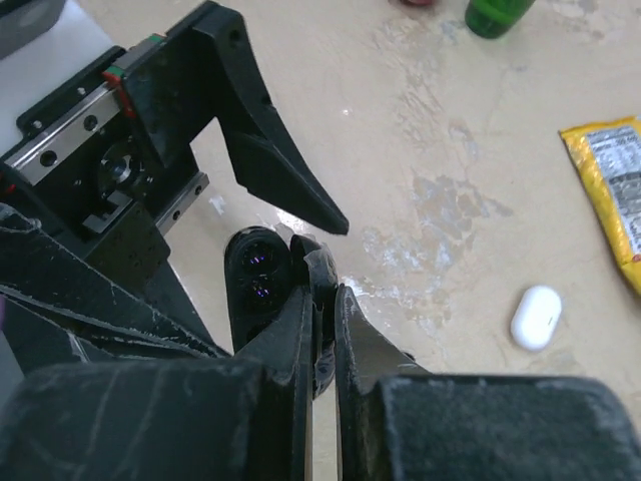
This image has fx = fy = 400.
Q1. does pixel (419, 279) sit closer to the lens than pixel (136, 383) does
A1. no

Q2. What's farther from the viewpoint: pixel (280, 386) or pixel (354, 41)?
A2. pixel (354, 41)

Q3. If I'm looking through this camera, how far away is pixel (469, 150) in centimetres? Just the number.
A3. 44.3

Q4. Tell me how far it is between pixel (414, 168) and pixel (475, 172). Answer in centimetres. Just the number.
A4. 7.0

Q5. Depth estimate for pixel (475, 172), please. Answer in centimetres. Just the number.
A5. 43.7

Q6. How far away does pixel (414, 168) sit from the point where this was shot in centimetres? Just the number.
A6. 43.1

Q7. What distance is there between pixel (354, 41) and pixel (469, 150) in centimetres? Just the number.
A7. 18.6

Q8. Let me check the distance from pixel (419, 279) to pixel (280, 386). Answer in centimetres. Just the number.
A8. 37.3

